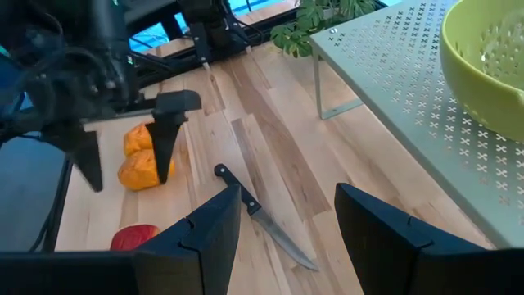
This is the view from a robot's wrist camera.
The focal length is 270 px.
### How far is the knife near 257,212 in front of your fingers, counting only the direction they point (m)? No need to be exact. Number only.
0.21

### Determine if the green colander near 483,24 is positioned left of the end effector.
No

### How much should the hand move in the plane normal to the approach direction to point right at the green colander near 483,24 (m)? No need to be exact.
right 0.16 and up 0.07

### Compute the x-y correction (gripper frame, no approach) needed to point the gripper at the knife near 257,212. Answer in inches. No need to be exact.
left 1 and down 6

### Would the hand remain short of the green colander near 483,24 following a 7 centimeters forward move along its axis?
Yes

